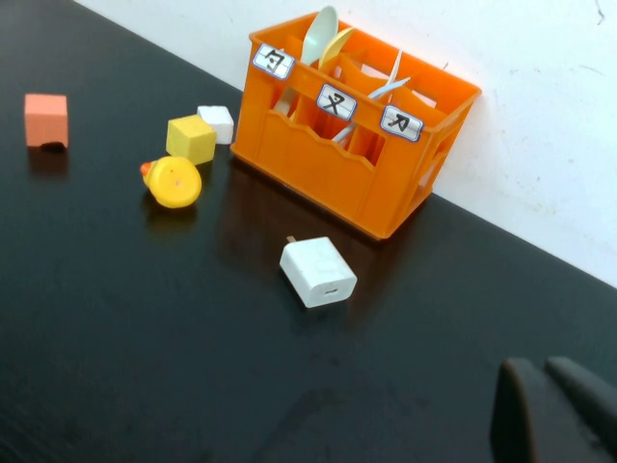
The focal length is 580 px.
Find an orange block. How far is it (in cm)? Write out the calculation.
Position in the image: (45, 111)
Edges: (46, 95), (46, 143)
Apparent size = 143 − 95 = 48 px
Real size ≈ 4.5 cm
Depth = focal length × real size / apparent size = 580 × 4.5 / 48 = 54.4 cm
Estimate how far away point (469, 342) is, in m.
0.505
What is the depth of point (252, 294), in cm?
47.7
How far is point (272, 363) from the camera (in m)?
0.434
